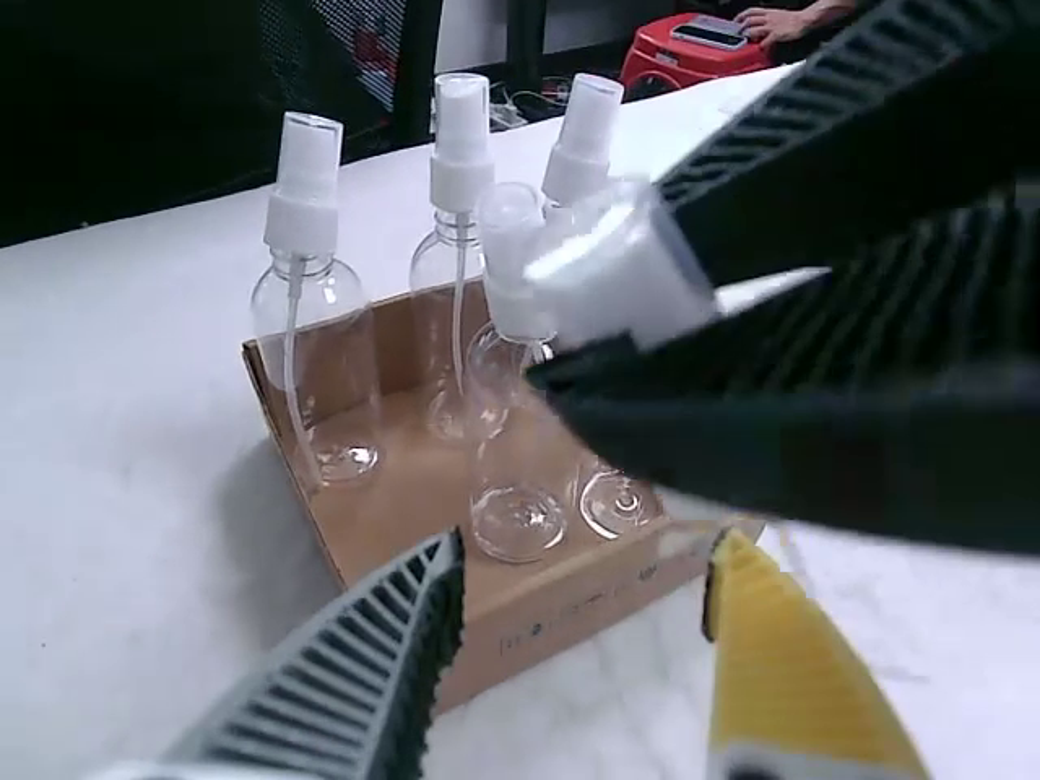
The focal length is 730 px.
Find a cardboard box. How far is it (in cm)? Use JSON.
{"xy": [528, 610], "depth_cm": 23.4}
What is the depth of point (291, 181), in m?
0.239
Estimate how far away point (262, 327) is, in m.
0.270
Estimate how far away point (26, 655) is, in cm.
26.9
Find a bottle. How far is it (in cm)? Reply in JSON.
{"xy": [312, 312], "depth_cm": 26.3}
